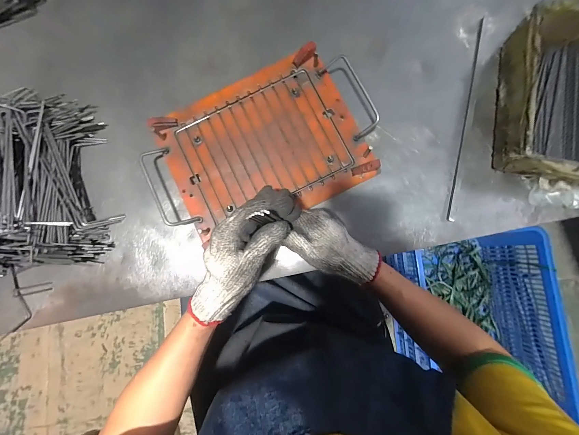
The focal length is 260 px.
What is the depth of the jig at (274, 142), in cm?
42.9
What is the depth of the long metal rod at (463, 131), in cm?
44.6
